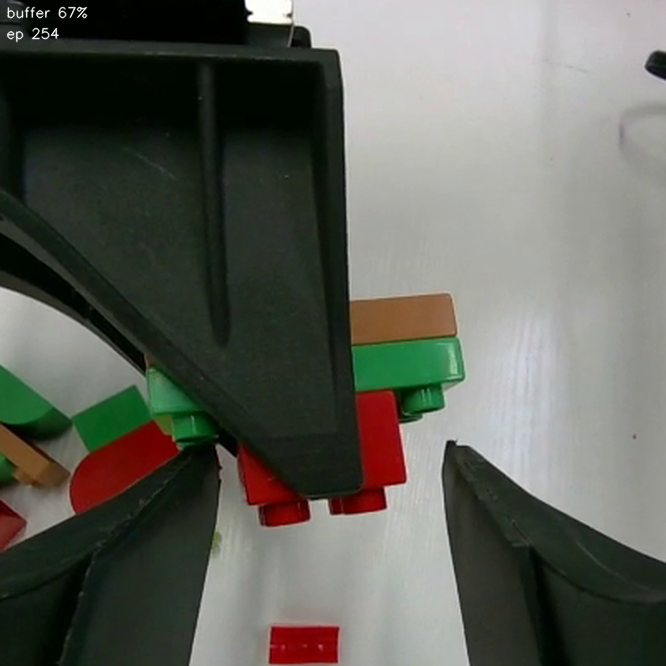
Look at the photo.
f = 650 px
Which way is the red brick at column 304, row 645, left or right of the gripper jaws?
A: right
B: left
B
